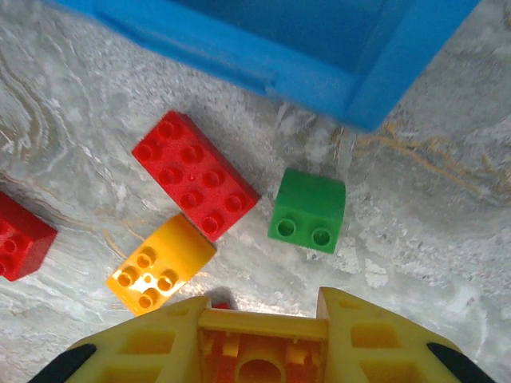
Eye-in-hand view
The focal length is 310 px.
[INFO] width across the red lego near (196, 185): 3.5 cm.
[INFO] the orange-yellow lego near (263, 355) or the red lego near (196, 185) farther away: The red lego.
[INFO] the red lego near (196, 185) maximum length: 6.2 cm.
